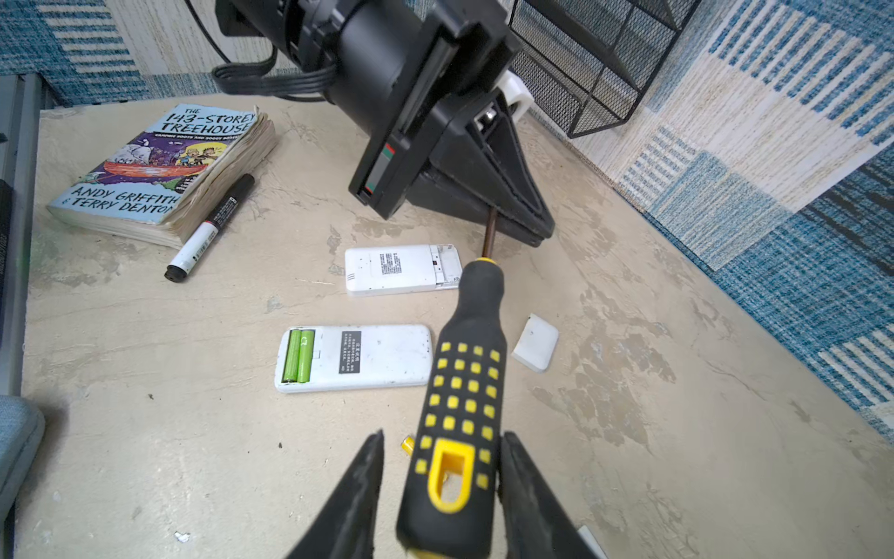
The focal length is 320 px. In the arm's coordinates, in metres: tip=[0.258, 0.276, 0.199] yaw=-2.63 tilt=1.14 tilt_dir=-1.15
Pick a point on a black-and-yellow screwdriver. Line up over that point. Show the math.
Black-and-yellow screwdriver: at (464, 387)
Going straight down, the gripper lands at: (438, 455)
Error right in the picture ≈ 0.004 m
Error up in the picture ≈ 0.011 m
Picture right, in the arm's axes = (cos(yaw), sin(yaw)) = (cos(-2.63), sin(-2.63)) = (-0.872, -0.490)
Picture up, in the arm's axes = (-sin(yaw), cos(yaw)) = (0.490, -0.872)
Move = error right × picture right + error up × picture up = 0.004 × (-0.872, -0.490) + 0.011 × (0.490, -0.872) = (0.002, -0.012) m
New position = tip + move = (0.258, 0.276) + (0.002, -0.012) = (0.260, 0.264) m
Distance to move = √(0.002² + (-0.012)²) = 0.012 m
Lined up before moving (within 0.02 m)? 0.012 < 0.02, so yes
